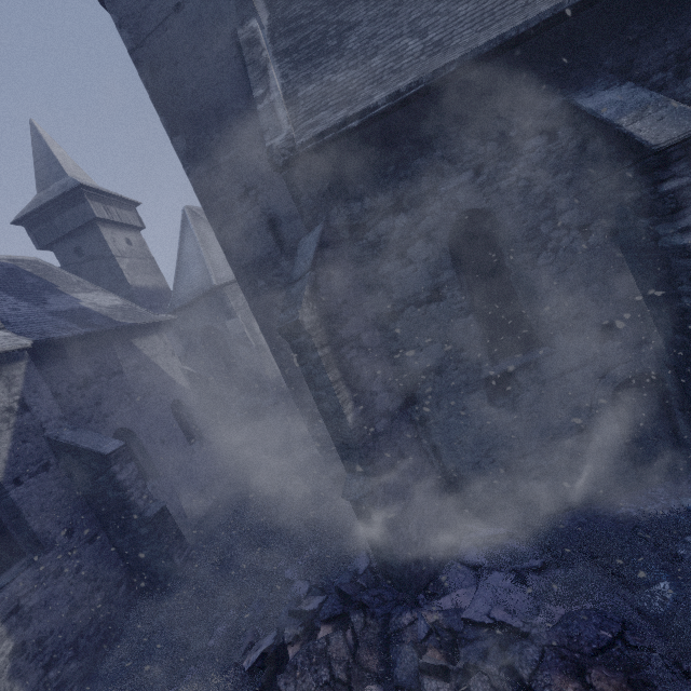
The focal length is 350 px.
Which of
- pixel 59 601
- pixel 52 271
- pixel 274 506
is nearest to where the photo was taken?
pixel 59 601

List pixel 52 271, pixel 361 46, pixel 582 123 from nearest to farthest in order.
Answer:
pixel 582 123, pixel 361 46, pixel 52 271

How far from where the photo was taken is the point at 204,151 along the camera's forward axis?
8.03 meters

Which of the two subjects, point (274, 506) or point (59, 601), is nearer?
point (59, 601)

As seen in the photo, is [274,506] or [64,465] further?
[274,506]

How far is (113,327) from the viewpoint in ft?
37.3

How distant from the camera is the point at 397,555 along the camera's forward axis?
16.9ft

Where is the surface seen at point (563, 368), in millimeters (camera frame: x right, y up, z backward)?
(3544, -378, -5629)

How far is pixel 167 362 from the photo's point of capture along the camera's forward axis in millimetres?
14062

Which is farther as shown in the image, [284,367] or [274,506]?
[274,506]

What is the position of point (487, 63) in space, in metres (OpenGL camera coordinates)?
(2.05, 4.08, -5.00)

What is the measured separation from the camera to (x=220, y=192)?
8.13 metres

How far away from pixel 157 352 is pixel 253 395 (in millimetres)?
4328

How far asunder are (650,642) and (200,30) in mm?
12626

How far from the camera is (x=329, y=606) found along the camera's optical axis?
5.32 meters

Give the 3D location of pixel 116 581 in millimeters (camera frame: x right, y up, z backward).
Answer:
(-5634, -5793, -8484)

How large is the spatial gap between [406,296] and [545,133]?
10.1 ft

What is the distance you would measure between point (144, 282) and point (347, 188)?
702 inches

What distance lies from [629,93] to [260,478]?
14.1m

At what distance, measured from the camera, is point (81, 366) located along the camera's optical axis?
10.4 metres

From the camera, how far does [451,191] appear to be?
5348mm

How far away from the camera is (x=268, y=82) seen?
614 centimetres

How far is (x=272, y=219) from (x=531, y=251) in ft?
18.2
